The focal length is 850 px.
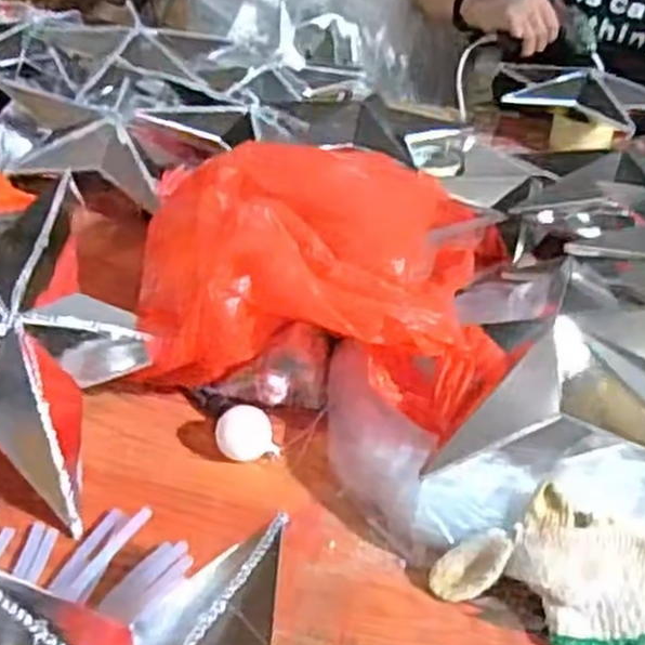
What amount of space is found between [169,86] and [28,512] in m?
0.675

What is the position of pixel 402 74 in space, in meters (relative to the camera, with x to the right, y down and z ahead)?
(0.134, -0.417, 1.442)

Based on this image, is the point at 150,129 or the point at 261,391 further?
the point at 150,129

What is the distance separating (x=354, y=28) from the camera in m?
1.424

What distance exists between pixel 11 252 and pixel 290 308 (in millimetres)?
199

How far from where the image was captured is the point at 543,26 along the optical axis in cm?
126.7

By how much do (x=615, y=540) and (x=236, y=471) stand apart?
260 mm

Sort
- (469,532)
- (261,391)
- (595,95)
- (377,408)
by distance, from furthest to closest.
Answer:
1. (595,95)
2. (261,391)
3. (377,408)
4. (469,532)

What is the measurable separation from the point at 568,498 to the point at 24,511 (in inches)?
13.66

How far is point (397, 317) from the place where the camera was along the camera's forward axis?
565 mm

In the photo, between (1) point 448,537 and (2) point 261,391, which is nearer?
(1) point 448,537

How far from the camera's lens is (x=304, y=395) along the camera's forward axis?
659 mm

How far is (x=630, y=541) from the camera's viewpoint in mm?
495

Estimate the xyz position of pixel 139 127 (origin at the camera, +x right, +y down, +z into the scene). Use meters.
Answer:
(-0.205, -0.218, 0.960)

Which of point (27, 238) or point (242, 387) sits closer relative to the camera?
point (27, 238)

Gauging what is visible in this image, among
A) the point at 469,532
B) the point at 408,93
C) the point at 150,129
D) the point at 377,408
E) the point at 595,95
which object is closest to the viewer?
the point at 469,532

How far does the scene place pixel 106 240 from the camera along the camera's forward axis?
0.886 metres

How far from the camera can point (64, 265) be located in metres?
0.809

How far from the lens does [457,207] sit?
79.9cm

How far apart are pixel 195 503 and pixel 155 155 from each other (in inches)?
19.69

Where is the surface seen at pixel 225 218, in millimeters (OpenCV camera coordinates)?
(-72, -78, 639)

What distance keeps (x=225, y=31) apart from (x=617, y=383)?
1.163m

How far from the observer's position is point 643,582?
19.26 inches
